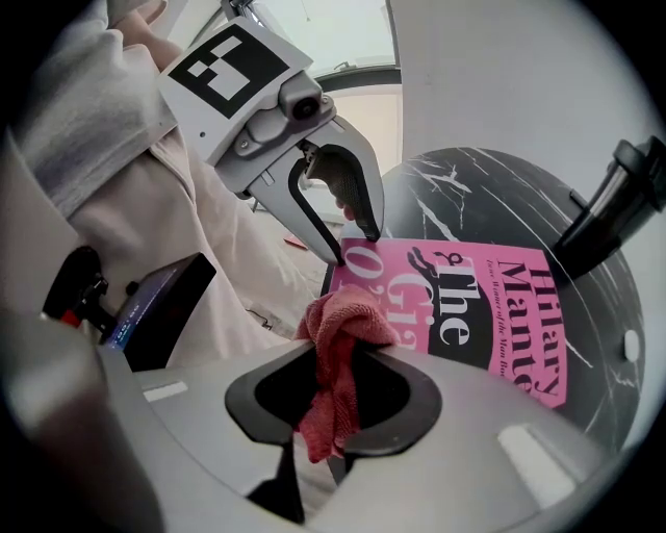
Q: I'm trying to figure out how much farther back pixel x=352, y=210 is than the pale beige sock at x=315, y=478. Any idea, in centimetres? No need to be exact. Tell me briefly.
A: I can't answer that: there isn't a pale beige sock in the photo.
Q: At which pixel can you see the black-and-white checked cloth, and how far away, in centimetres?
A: I don't see a black-and-white checked cloth.
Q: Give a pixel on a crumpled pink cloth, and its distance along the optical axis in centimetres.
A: x=339, y=332, 9 centimetres
